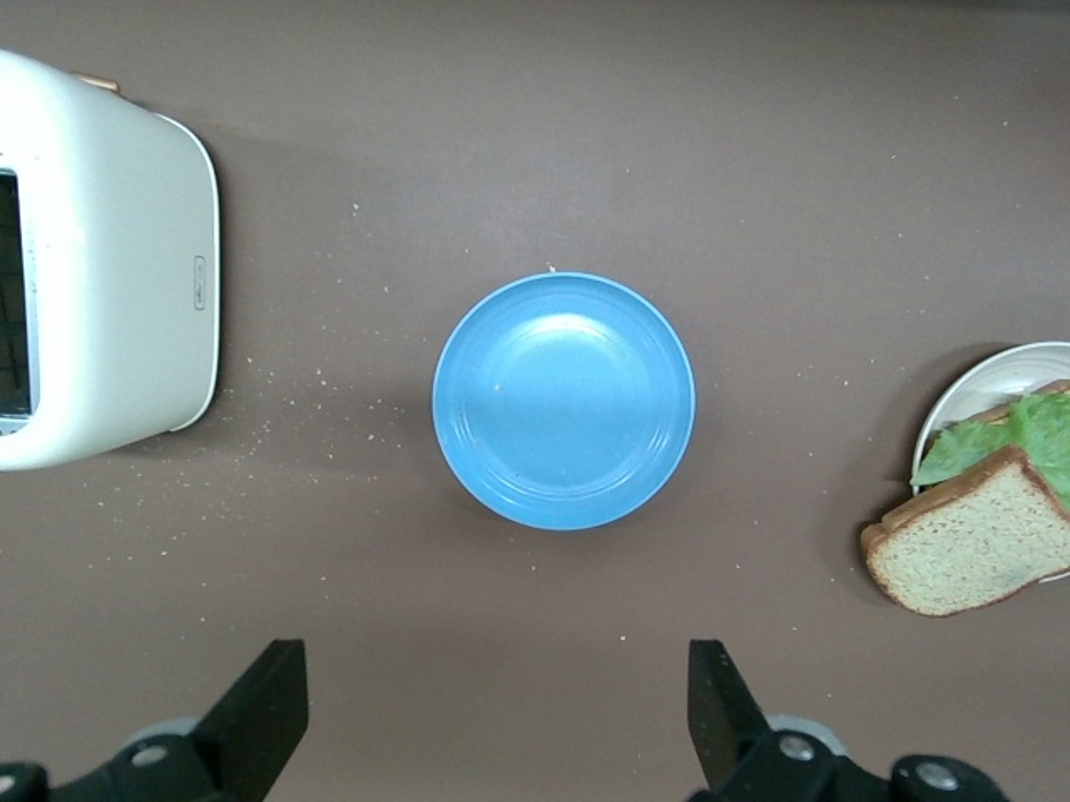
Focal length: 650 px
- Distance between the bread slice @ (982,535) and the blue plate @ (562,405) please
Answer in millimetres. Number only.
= 334
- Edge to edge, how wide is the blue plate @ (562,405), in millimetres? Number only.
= 199
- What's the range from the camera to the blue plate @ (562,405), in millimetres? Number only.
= 509
